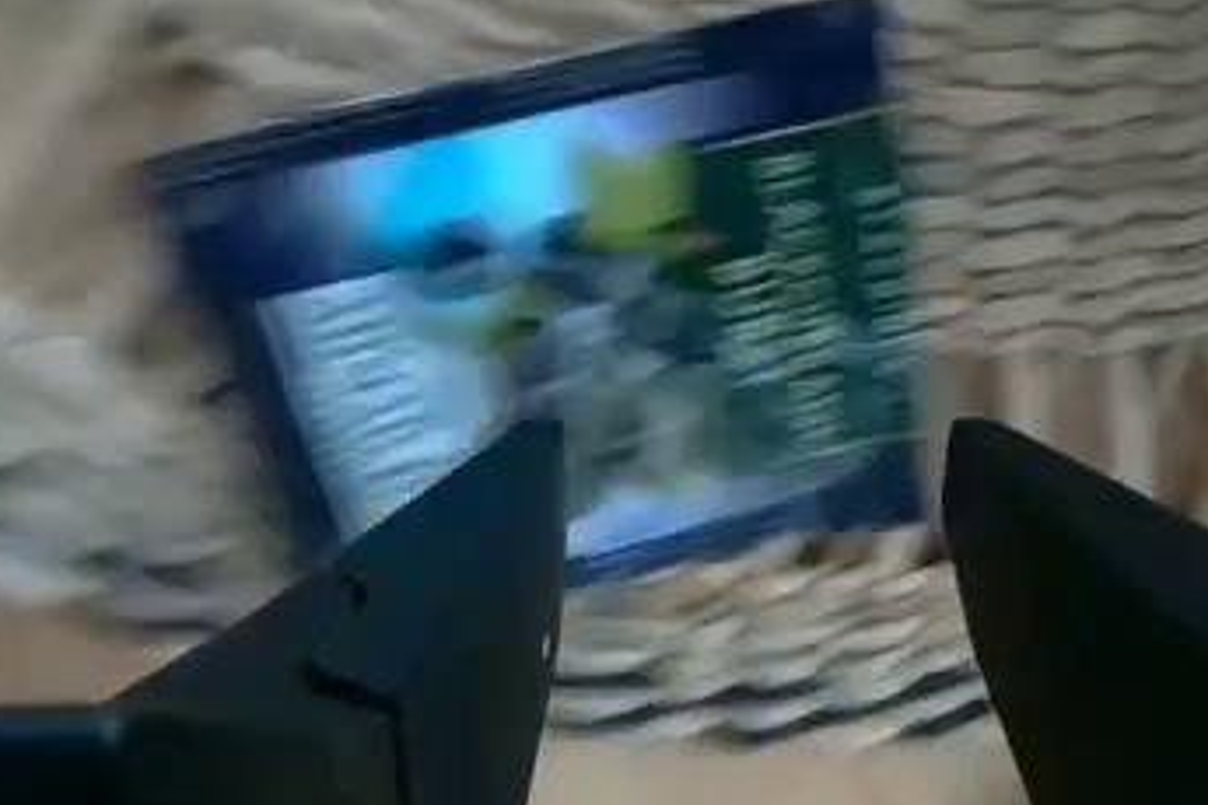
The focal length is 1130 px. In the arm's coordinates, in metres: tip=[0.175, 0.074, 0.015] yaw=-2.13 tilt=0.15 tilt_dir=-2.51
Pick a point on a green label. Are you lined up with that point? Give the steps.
Green label: pixel (582, 302)
Spot straight below the gripper: (726, 342)
Error right in the image ≈ -0.017 m
Error up in the image ≈ 0.006 m
Image right, in the arm's axes = (cos(yaw), sin(yaw)) = (cos(-2.13), sin(-2.13)) = (-0.531, -0.848)
Image up, in the arm's axes = (-sin(yaw), cos(yaw)) = (0.848, -0.531)
Move = error right × image right + error up × image up = -0.017 × (-0.531, -0.848) + 0.006 × (0.848, -0.531) = (0.014, 0.011) m
Goal = tip + move = (0.175, 0.074) + (0.014, 0.011) = (0.189, 0.085) m
Distance to move = √(0.014² + 0.011²) = 0.018 m
Lined up (within 0.02 m)? 0.018 < 0.02, so yes
